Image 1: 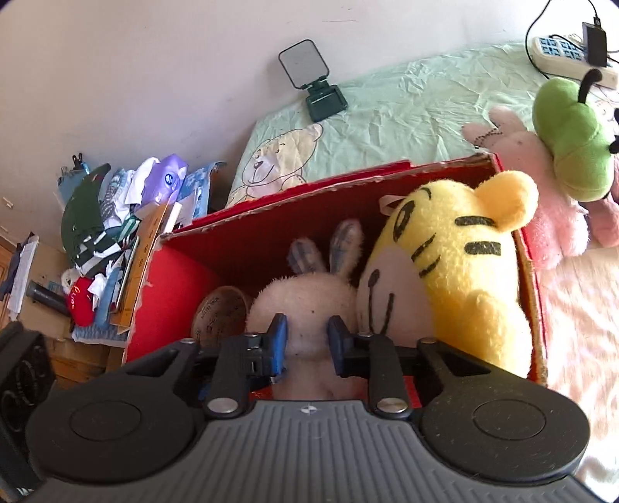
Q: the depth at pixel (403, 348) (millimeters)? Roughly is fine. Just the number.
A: 86
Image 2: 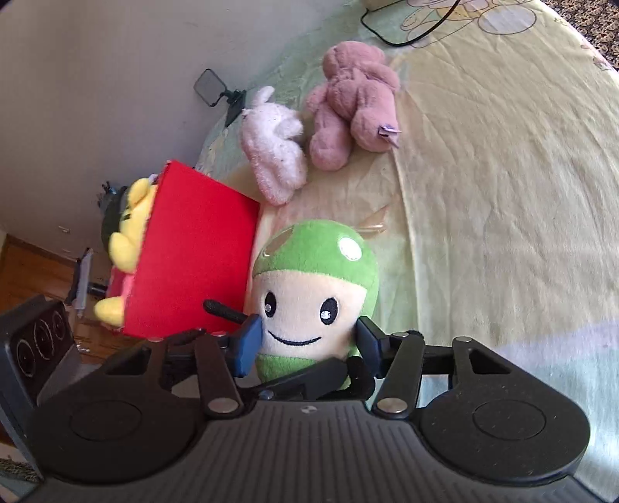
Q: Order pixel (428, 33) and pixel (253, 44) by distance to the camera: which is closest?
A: pixel (428, 33)
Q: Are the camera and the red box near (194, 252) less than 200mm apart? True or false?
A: false
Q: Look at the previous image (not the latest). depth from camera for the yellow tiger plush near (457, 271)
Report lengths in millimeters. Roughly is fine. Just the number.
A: 95
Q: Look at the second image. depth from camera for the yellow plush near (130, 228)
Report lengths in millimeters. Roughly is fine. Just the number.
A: 254
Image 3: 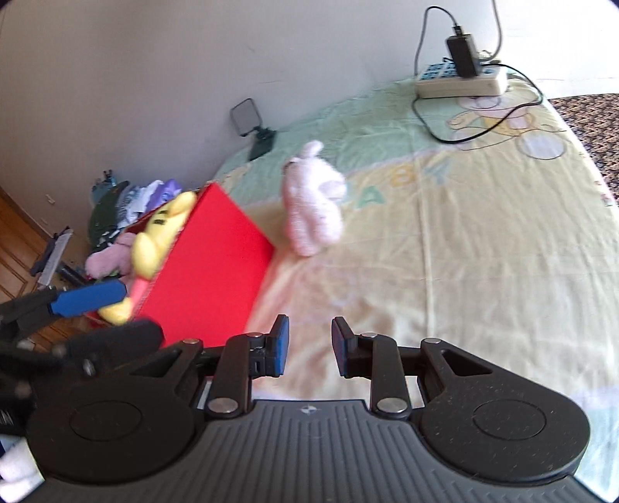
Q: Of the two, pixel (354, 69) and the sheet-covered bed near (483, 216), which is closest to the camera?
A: sheet-covered bed near (483, 216)
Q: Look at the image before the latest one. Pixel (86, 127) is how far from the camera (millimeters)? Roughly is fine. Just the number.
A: 684
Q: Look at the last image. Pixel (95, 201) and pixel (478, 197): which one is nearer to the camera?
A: pixel (478, 197)
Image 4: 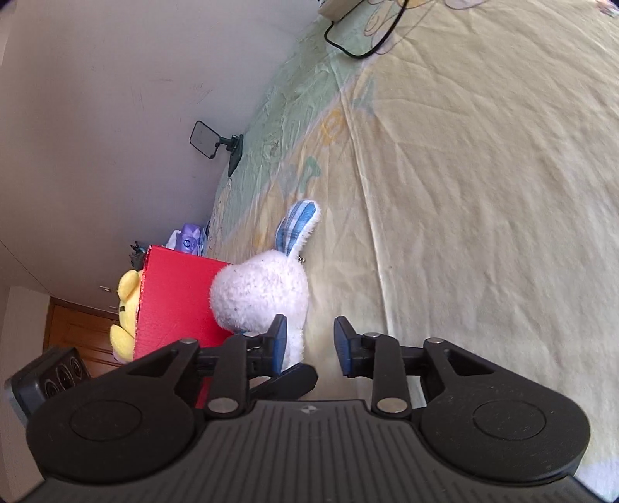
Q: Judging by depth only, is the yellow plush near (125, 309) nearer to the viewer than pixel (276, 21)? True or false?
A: true
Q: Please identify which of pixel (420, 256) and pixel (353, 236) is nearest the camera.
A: pixel (420, 256)
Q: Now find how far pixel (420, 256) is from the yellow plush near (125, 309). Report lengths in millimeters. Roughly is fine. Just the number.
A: 285
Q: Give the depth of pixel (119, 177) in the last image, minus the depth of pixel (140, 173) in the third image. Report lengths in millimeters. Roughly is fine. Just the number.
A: -202
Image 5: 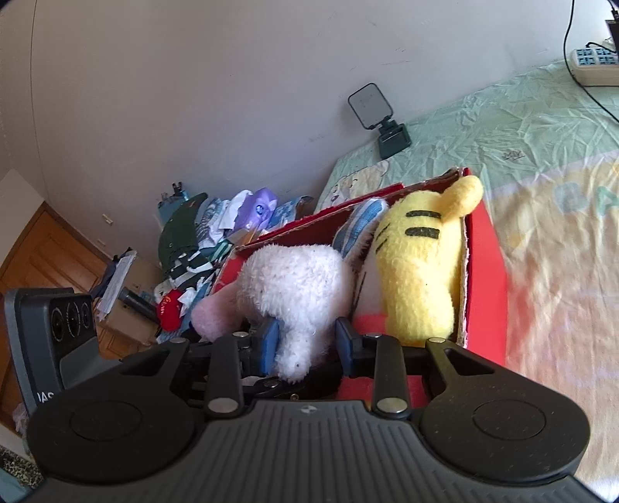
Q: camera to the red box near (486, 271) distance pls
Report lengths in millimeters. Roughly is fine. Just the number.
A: 146
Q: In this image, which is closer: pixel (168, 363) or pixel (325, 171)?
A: pixel (168, 363)
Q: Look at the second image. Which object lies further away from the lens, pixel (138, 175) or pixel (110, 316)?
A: pixel (138, 175)
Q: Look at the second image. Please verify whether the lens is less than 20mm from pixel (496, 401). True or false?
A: false
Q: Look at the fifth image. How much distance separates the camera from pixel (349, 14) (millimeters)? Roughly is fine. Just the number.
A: 400
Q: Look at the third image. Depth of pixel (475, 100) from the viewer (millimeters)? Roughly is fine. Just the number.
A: 354
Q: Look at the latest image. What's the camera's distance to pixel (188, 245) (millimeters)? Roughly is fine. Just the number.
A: 739
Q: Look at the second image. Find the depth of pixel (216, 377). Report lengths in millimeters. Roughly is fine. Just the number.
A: 66
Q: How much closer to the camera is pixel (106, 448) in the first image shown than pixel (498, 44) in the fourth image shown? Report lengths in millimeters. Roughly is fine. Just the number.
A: 70
